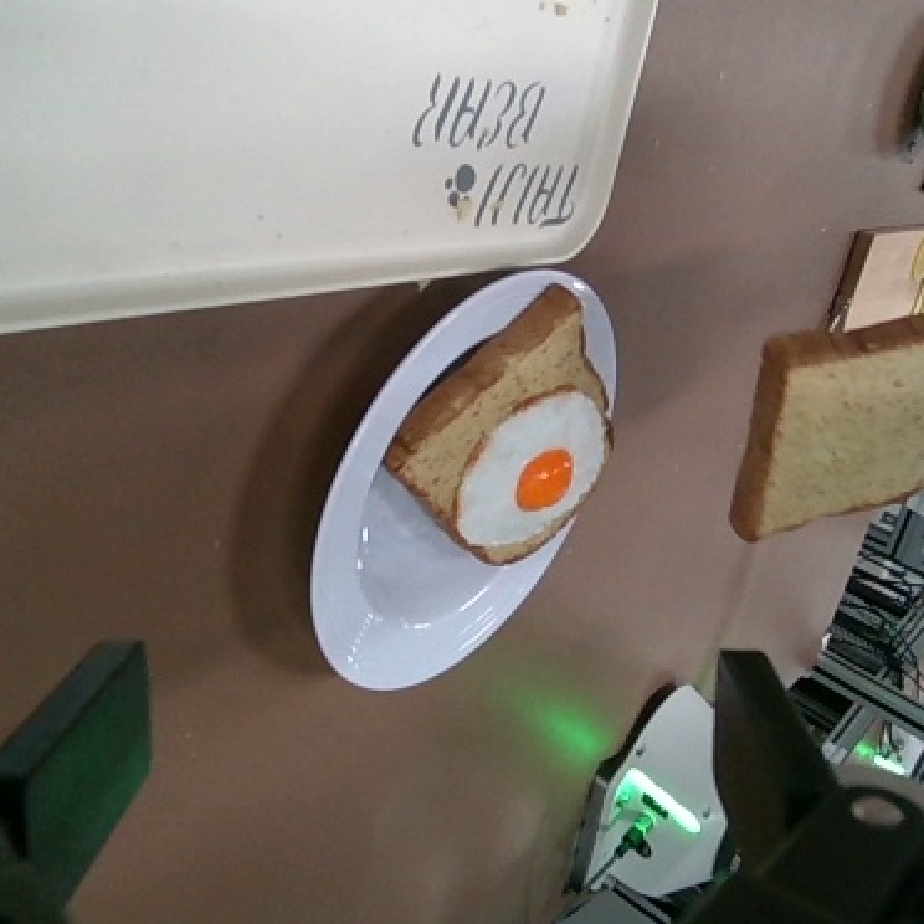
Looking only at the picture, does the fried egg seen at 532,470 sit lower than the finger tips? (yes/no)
no
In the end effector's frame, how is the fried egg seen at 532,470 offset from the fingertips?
right 1.1 inches, down 1.1 inches, forward 12.0 inches
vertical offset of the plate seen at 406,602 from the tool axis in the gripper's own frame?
down 3.7 inches
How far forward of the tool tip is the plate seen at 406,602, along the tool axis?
approximately 11.8 inches
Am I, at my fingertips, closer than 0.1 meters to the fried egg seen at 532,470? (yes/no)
no
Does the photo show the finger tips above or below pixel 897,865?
above
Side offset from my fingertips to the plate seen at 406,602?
left 1.3 inches
